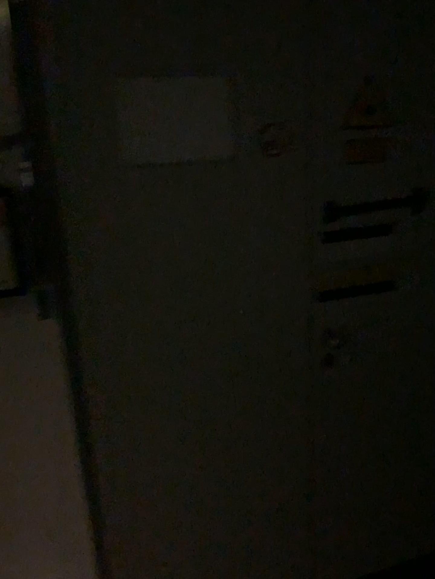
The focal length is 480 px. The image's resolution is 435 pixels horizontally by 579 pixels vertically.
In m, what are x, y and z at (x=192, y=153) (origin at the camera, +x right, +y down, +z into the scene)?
(-0.06, -0.34, 1.27)

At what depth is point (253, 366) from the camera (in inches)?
58.2

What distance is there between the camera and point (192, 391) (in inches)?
56.6

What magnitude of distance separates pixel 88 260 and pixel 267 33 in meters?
0.75

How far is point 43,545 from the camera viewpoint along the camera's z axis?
4.68ft

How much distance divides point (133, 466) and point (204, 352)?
0.40 metres

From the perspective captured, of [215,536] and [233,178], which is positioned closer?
[233,178]

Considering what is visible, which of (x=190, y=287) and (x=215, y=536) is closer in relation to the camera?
(x=190, y=287)

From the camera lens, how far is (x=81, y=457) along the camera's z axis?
1392mm

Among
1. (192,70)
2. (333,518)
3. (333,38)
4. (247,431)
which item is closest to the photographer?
(192,70)

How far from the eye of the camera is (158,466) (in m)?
1.46

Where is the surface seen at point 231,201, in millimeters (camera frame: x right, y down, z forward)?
(40, -227, 1332)

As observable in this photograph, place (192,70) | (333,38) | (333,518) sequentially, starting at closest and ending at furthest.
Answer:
(192,70) → (333,38) → (333,518)

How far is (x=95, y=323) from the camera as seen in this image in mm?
1303

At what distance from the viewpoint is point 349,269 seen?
4.90 feet

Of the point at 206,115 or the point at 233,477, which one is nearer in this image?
the point at 206,115

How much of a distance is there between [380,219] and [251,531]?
1.12 meters

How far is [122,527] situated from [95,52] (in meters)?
1.34

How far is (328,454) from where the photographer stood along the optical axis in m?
1.65

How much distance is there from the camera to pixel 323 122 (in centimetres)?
135

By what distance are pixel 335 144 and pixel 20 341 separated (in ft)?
3.36

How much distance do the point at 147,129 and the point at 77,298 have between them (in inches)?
18.8

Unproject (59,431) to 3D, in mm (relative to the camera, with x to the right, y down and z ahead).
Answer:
(-444, 420, 1356)
